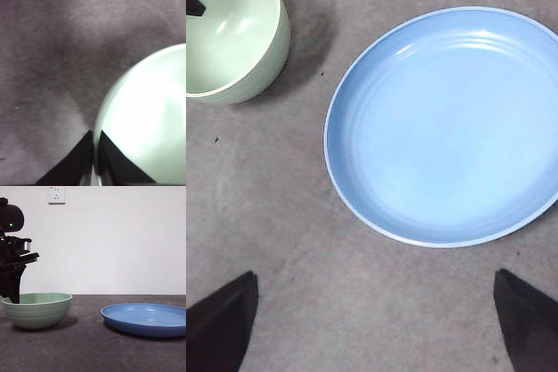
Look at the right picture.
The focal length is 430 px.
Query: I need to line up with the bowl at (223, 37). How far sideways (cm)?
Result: Something like 15.8 cm to the left.
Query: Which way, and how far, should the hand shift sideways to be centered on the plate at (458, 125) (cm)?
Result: It comes to 6.7 cm to the right.
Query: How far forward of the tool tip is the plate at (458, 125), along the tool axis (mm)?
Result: The plate at (458, 125) is 234 mm ahead.
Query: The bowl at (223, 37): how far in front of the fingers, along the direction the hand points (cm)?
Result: Roughly 37.3 cm ahead of the tips.
